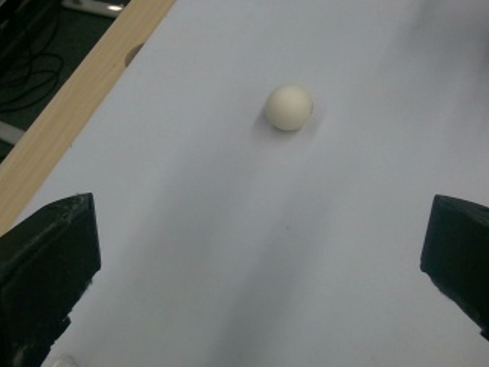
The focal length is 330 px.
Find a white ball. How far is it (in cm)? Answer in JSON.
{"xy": [291, 104], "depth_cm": 27.5}
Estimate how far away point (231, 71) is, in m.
0.355
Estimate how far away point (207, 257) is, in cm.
27.0
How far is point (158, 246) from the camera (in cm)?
28.4
